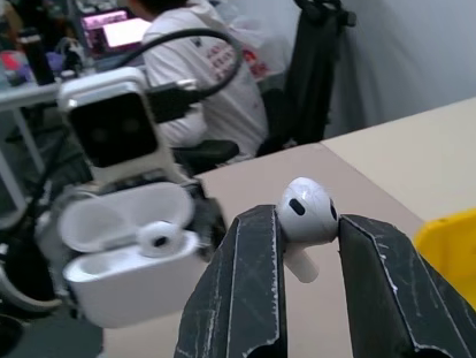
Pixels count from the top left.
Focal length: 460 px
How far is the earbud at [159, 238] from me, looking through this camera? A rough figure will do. Maybe 17 centimeters.
